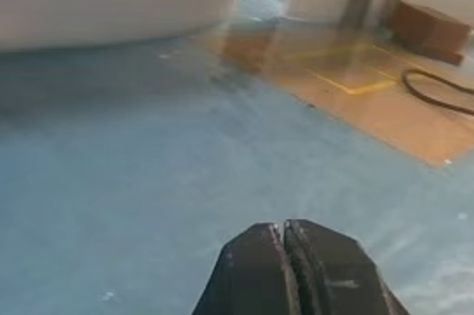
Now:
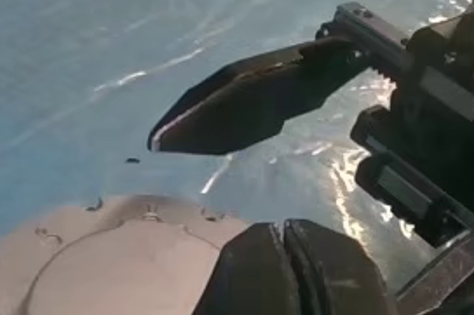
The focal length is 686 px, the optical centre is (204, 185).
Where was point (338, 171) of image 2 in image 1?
out of view
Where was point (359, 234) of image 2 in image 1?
out of view
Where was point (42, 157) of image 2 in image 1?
out of view
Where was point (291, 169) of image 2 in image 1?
out of view
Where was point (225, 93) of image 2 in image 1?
out of view
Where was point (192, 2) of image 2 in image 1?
hidden
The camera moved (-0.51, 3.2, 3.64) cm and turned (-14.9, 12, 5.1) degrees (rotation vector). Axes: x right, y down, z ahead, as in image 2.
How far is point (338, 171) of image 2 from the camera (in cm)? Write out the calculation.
In image 1: out of view, so can't triangulate
Depth by eye ≈ 34.1 cm
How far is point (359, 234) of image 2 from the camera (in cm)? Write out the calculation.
In image 1: out of view, so can't triangulate
Depth by eye ≈ 30.7 cm
